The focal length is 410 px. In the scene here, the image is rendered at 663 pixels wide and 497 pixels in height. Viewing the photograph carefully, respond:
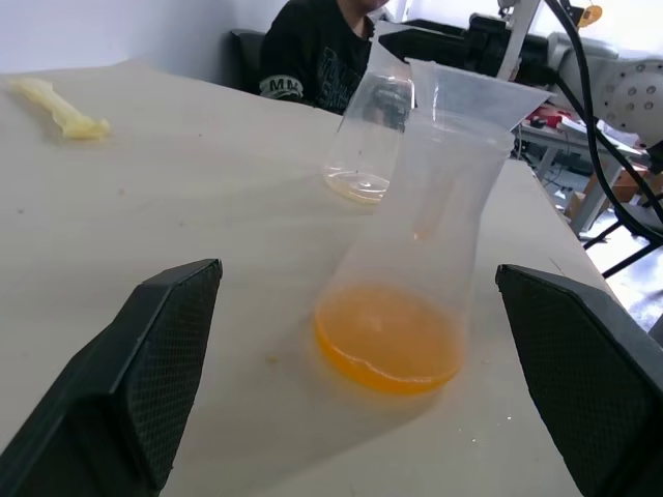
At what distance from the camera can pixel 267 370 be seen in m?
0.19

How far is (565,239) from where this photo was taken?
0.42m

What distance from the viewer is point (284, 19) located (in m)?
0.96

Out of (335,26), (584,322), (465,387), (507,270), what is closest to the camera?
(584,322)

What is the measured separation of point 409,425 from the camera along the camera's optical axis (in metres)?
0.18

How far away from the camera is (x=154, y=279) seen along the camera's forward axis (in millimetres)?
83

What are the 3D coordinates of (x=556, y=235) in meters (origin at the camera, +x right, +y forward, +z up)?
(0.237, 0.421, 0.015)

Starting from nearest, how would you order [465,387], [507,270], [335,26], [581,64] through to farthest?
[507,270], [465,387], [581,64], [335,26]

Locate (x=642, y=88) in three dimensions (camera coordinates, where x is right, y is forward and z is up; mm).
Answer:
(235, 301, 121)

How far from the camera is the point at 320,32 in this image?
0.96m

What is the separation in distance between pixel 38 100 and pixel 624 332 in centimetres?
53.8

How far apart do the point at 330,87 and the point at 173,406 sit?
41.46 inches

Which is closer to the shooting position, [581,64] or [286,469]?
[286,469]

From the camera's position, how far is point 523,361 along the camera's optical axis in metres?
0.09

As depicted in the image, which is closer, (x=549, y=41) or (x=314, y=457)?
(x=314, y=457)

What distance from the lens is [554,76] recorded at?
0.32 metres

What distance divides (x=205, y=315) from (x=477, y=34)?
0.30 meters

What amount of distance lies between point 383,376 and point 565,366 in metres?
0.13

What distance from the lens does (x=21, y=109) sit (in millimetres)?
410

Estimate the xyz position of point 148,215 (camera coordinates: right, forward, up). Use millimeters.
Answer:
(-132, 298, 25)

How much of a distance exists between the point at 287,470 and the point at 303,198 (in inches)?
10.21

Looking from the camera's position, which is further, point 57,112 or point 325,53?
point 325,53
